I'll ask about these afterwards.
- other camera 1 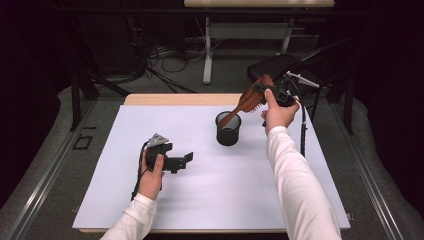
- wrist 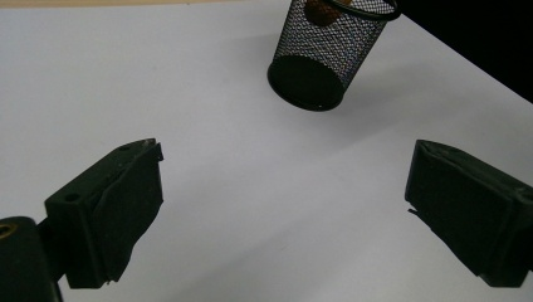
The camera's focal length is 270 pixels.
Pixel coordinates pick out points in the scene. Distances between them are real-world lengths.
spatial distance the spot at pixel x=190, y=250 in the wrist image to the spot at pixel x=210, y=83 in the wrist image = 15.2 cm
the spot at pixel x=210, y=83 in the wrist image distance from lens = 25.1 cm
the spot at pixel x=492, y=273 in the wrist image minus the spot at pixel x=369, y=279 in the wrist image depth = -11.2 cm
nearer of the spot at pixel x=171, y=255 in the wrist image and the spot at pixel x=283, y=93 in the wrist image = the spot at pixel x=171, y=255 in the wrist image
